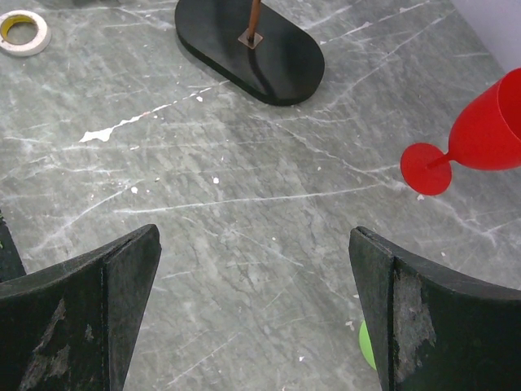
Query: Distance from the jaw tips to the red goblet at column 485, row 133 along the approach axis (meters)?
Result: 0.142
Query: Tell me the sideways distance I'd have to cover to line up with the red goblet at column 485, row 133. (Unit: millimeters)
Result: 201 to the right
